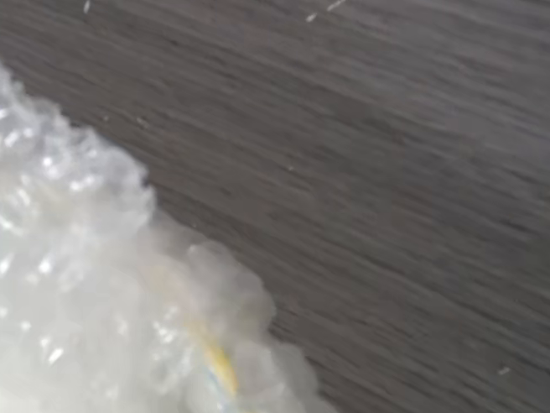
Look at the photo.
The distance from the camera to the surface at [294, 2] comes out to fourteen centimetres.
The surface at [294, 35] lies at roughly thirteen centimetres from the camera.
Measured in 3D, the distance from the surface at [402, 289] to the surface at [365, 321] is one centimetre.
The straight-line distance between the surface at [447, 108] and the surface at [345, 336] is five centimetres.
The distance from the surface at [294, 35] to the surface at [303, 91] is one centimetre.
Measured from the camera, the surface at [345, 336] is thirteen centimetres away.
